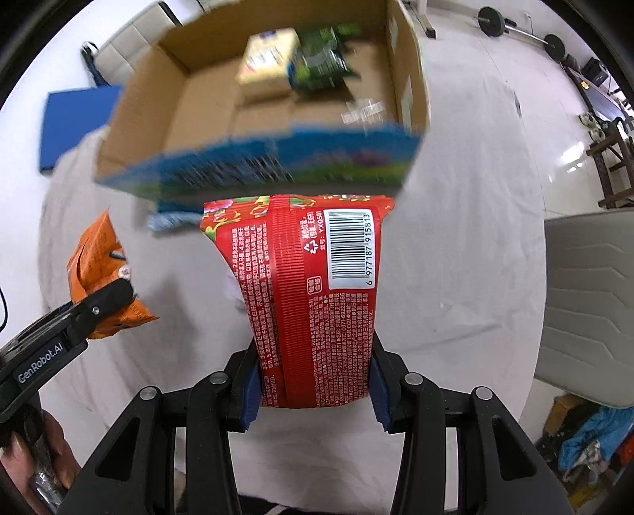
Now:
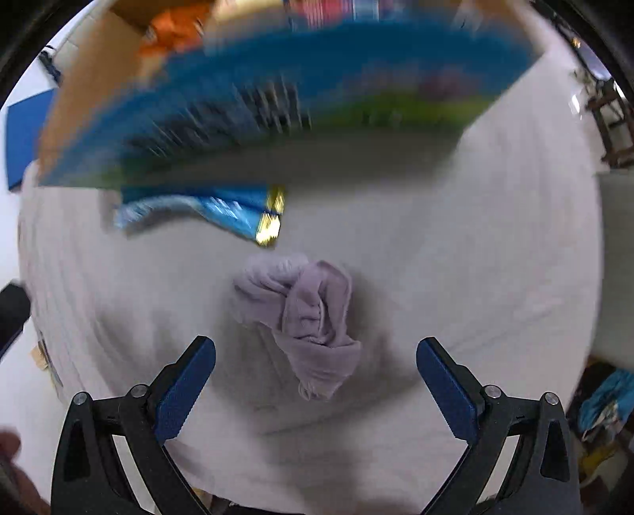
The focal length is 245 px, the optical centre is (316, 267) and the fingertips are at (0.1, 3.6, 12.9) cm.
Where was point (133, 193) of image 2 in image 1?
[167, 206]
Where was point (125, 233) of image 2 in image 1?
[155, 235]
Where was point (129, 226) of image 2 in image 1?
[161, 230]
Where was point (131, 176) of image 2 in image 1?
[167, 194]
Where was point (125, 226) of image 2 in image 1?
[158, 230]
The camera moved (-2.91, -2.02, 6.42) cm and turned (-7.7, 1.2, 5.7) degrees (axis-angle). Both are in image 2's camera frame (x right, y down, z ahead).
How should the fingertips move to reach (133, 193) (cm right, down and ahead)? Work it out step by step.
Match in image 1: (167, 206)
Lens distortion: too large to triangulate
Depth ≈ 16.1 cm
Right of the camera ≈ -15.9 cm
Down from the camera ≈ -6.4 cm
From the fingertips = (right, down, depth) − fingertips = (-15.9, -6.4, 16.1) − (0.1, 3.6, 12.9) = (-16.0, -10.0, 3.2) cm
Between the fingers? no
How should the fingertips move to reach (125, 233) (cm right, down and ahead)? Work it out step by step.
Match in image 1: (155, 235)
Lens distortion: too large to triangulate
Depth ≈ 16.8 cm
Right of the camera ≈ -17.1 cm
Down from the camera ≈ -3.0 cm
From the fingertips = (right, down, depth) − fingertips = (-17.1, -3.0, 16.8) − (0.1, 3.6, 12.9) = (-17.2, -6.6, 3.9) cm
Between the fingers? no
